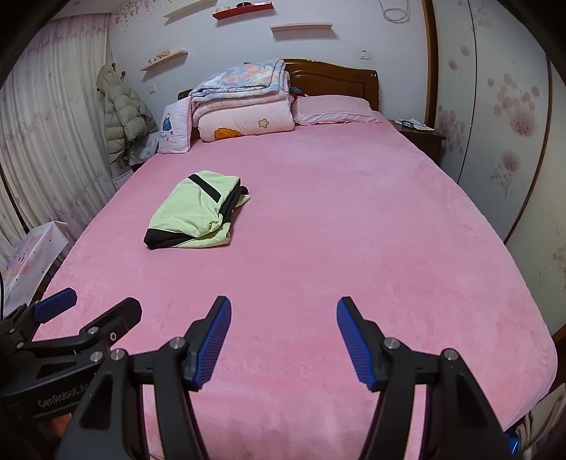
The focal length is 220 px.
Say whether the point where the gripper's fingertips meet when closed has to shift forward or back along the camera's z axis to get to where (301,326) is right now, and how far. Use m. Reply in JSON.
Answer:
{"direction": "forward", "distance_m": 0.224}

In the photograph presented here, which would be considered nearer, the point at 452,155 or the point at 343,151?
the point at 343,151

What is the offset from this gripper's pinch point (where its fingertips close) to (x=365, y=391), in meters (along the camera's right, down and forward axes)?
(0.120, 0.183, 0.122)

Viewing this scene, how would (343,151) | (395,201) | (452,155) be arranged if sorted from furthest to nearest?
1. (452,155)
2. (343,151)
3. (395,201)

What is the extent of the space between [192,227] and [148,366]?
0.51 m

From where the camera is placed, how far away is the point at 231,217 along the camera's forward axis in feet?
2.03

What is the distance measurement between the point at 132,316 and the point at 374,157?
985mm

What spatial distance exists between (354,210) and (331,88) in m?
1.43

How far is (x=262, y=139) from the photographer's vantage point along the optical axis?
44.78 inches

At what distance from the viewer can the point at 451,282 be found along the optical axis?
36.3 centimetres

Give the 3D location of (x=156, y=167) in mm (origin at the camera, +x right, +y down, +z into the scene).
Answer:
(-779, -466, 1093)

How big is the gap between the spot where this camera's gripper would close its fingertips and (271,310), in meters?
0.27

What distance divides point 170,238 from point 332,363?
1.633 ft

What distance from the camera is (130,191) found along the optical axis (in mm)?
905

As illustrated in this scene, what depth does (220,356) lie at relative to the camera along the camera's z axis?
0.32 m

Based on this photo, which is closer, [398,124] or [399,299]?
[399,299]

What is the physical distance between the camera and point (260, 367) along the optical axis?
30.2 cm

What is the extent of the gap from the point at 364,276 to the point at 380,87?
1853mm

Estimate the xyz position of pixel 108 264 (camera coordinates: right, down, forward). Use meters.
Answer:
(-0.569, 0.067, 0.526)

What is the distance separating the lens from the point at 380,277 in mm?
410

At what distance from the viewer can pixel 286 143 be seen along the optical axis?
104.5cm

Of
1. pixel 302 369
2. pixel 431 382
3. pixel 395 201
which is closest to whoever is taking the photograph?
pixel 431 382

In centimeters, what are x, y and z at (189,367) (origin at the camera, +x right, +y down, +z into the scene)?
(-3.6, 4.8, 6.7)

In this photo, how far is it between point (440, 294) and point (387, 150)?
0.80m

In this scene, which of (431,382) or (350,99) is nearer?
(431,382)

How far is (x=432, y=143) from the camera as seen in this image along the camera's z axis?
1.32 meters

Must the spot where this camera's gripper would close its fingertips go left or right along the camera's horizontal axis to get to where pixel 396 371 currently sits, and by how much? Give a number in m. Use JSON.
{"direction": "right", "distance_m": 0.040}
